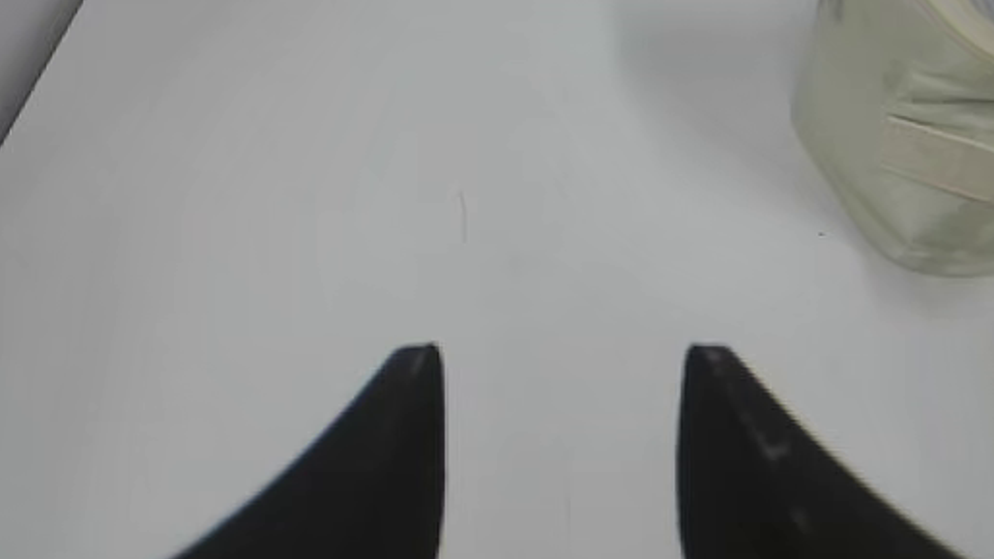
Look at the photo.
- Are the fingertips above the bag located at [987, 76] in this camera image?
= no
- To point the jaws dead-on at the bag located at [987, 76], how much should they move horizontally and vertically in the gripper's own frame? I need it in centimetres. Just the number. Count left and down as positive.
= [-17.7, 3.5]
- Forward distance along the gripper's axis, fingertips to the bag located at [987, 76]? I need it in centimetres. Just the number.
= 27.5
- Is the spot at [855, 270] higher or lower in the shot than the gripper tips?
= higher
